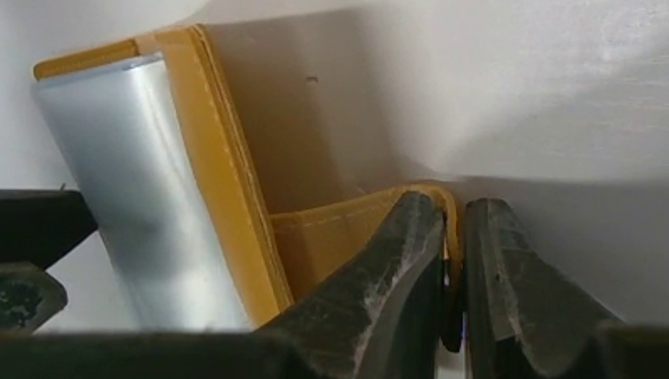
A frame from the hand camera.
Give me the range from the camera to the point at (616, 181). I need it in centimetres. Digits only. 12.5
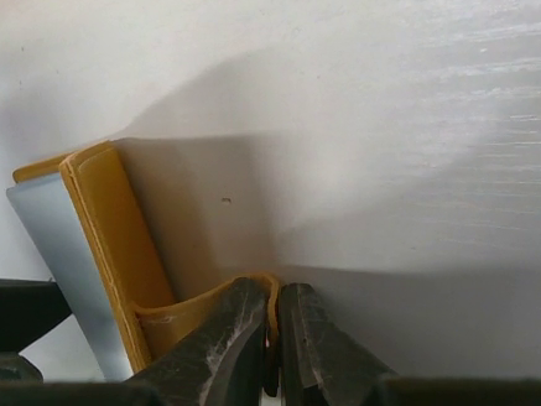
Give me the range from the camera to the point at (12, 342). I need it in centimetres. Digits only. 23.6
